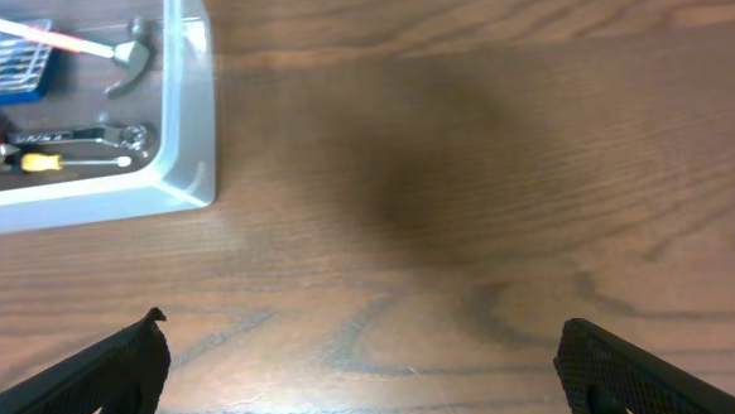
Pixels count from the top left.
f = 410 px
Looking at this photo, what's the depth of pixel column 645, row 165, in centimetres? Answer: 30.1 centimeters
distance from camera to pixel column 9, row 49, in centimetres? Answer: 29.6 centimeters
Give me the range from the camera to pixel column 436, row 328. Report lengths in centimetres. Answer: 27.2 centimeters
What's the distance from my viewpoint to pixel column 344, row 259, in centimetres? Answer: 28.3 centimeters
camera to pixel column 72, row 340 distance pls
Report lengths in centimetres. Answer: 26.8 centimeters
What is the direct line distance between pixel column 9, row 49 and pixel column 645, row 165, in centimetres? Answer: 47.9 centimeters
